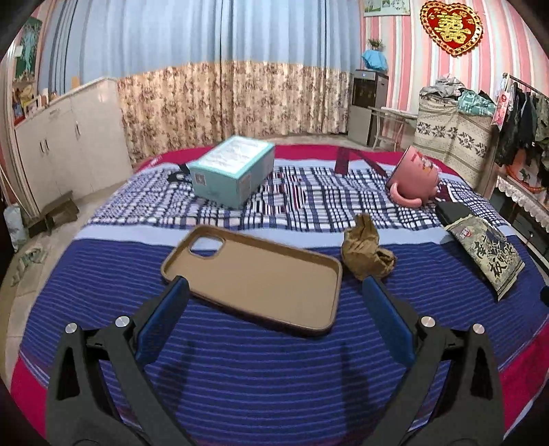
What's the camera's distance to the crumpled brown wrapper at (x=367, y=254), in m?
approx. 0.153 m
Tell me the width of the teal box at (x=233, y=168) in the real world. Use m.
approx. 0.123 m
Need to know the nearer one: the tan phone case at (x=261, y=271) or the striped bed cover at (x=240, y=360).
the striped bed cover
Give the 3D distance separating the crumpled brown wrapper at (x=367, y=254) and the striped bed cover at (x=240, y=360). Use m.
approx. 0.121 m
